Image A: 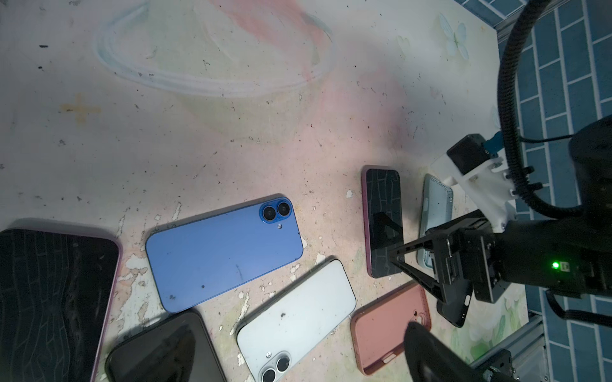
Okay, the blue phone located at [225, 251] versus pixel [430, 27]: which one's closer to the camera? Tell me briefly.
The blue phone located at [225, 251], by the look of it.
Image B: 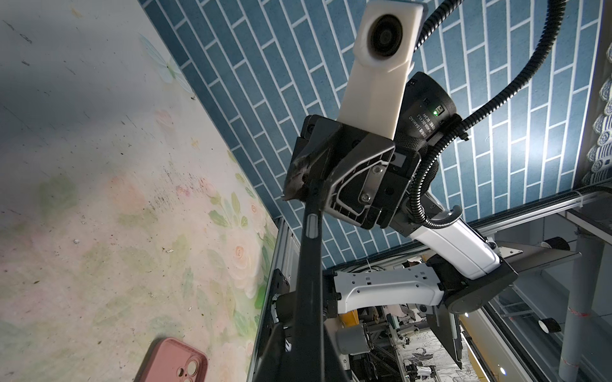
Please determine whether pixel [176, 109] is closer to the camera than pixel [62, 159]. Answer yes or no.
no
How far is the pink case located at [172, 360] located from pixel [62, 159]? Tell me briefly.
~23.2 cm
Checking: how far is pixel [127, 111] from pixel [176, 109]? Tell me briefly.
Approximately 11.2 cm.
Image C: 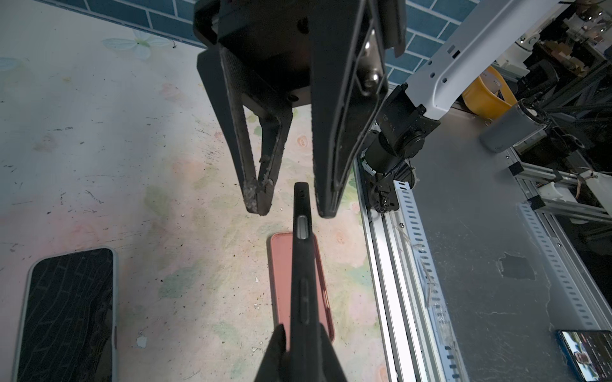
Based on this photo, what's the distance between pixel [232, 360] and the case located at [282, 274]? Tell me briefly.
Somewhere around 11.0 cm.
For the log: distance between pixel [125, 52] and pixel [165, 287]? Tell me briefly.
~43.7 cm
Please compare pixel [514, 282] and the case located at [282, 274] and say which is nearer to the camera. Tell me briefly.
The case located at [282, 274] is nearer the lens.
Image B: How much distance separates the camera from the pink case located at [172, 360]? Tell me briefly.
24.5 cm from the camera.
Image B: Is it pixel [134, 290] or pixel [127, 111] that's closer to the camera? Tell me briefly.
It's pixel [134, 290].
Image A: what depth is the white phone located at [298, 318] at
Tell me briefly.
Maybe 24.6 cm.
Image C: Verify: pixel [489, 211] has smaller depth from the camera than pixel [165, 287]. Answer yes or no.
no
